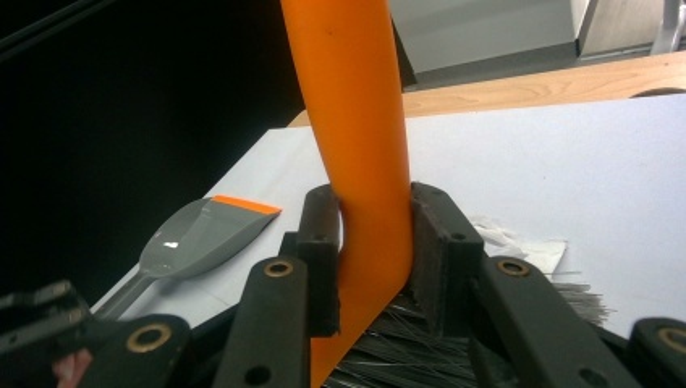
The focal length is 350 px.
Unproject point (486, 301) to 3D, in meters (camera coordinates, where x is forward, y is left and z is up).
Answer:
(0.068, -0.028, -0.021)

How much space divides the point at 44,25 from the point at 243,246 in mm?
608

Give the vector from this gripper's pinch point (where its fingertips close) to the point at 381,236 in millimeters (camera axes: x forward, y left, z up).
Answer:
(-19, -1, -5)

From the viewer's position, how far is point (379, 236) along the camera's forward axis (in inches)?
3.66

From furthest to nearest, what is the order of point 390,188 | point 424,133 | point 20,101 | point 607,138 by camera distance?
point 20,101, point 424,133, point 607,138, point 390,188

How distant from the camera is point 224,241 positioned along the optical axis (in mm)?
410

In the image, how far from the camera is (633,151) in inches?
10.05

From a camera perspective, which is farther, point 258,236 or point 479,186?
point 258,236

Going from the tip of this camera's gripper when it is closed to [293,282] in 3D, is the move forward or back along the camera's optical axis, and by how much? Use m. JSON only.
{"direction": "back", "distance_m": 0.045}

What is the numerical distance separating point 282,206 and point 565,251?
307mm

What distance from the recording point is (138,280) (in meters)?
0.42

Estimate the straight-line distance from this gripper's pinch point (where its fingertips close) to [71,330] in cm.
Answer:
15.8

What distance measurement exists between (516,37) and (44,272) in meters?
1.76

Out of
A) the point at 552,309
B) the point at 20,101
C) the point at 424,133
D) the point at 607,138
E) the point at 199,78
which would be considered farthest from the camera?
the point at 199,78

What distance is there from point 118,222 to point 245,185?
38.4cm

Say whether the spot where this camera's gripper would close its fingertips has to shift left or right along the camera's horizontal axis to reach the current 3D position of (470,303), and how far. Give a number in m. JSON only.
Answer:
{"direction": "right", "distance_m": 0.019}

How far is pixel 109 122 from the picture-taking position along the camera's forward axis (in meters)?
0.71

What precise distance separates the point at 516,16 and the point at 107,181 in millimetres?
1581

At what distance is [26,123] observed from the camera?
624 millimetres

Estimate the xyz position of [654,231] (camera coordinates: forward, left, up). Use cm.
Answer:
(20.9, -18.7, -2.3)

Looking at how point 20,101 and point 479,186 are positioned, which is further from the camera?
point 20,101

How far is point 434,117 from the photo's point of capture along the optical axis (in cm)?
41.8

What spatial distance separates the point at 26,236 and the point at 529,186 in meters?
0.81

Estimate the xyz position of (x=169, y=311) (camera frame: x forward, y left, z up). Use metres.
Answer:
(0.391, 0.194, -0.132)

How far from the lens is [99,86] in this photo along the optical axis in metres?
0.69

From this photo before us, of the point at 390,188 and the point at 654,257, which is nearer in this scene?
the point at 390,188

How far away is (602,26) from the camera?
1.38m
